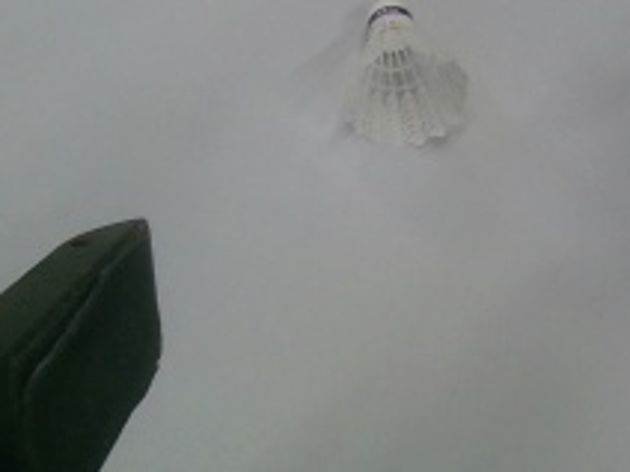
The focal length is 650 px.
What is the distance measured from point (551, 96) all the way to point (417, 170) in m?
0.104

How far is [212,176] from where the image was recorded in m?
0.311

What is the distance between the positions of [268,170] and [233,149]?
0.020 meters

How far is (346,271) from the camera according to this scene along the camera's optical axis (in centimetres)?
30.8

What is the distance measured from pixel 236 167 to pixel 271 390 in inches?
4.20

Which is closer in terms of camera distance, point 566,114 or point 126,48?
point 126,48

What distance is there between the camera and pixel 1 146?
0.295 meters

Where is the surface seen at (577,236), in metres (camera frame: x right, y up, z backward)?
(0.143, 0.000, -0.341)

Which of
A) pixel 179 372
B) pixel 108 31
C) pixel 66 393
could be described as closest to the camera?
pixel 66 393

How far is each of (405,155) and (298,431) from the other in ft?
0.487

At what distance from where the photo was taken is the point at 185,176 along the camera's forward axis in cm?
30.8

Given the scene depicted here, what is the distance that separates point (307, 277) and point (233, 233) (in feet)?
0.132

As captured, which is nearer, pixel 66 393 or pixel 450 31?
pixel 66 393

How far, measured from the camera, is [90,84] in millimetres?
314

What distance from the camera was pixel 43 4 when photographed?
1.059 feet

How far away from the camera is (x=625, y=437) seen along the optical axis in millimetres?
309

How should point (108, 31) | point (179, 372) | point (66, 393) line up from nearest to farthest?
point (66, 393) < point (179, 372) < point (108, 31)

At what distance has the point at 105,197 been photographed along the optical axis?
29.7 centimetres

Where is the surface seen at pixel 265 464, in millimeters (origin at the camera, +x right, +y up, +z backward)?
(-20, -95, -273)

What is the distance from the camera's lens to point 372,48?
1.090 feet

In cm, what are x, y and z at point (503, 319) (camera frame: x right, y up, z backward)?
(9.4, -4.1, -31.7)

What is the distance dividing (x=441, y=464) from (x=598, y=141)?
0.679ft

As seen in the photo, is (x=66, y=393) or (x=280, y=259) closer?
(x=66, y=393)
